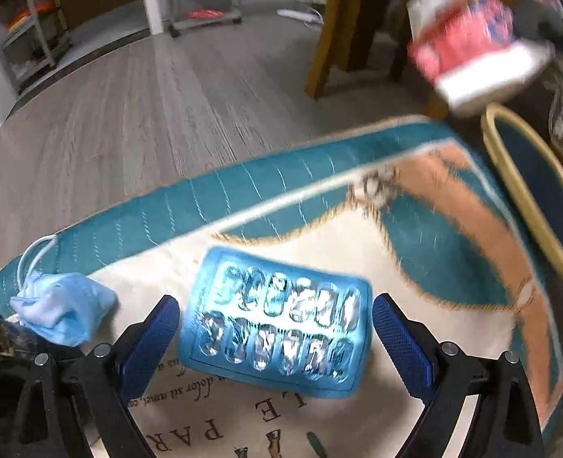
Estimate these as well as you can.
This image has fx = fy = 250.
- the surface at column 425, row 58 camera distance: 4 inches
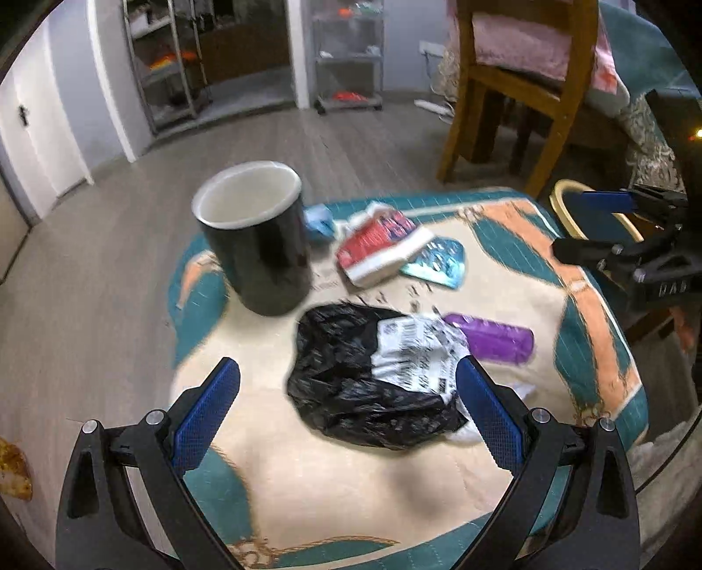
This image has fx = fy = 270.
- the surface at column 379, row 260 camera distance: 10 inches
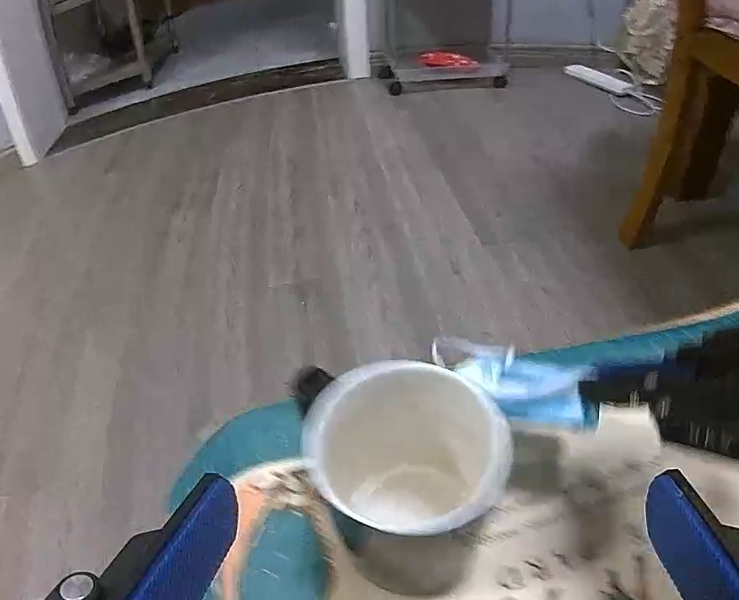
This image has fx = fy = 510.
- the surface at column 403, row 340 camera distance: 27 inches
